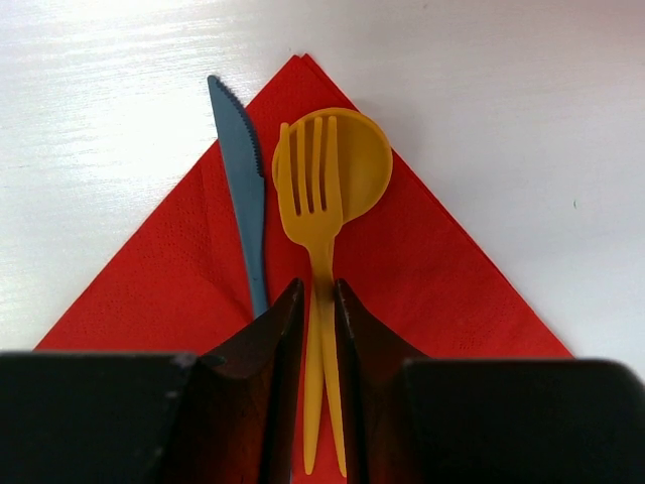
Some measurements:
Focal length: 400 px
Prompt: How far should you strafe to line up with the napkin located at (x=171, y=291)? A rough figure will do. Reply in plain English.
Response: The lateral move that lines the hand up with the napkin is 6 centimetres to the left.

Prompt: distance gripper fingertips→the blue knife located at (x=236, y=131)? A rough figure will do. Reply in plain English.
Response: The blue knife lies roughly 6 centimetres from the fingertips.

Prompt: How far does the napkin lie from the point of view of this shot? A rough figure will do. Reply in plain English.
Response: The napkin lies at roughly 16 centimetres from the camera.

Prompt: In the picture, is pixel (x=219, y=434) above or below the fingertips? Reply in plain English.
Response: In the picture, pixel (x=219, y=434) is below the fingertips.

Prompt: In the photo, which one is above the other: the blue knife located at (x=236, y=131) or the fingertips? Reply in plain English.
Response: The blue knife located at (x=236, y=131) appears above the fingertips in the photo.

